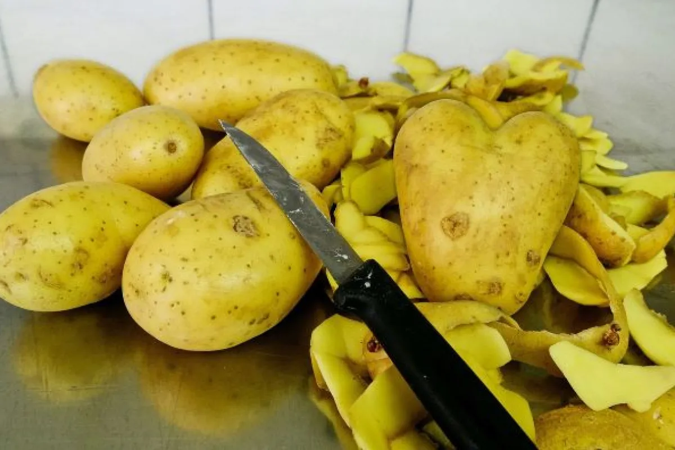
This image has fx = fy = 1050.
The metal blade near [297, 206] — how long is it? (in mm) Roughly 84 mm.
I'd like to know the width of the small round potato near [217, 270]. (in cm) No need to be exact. I'd put it at 6 cm.
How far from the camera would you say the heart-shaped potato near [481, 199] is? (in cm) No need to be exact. It's roughly 44 cm from the lens.
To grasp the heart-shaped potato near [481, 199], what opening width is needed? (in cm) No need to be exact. I'd estimate 8 cm.
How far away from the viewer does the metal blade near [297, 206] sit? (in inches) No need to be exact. I'd say 17 in.
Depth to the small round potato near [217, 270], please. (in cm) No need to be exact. Its depth is about 42 cm.
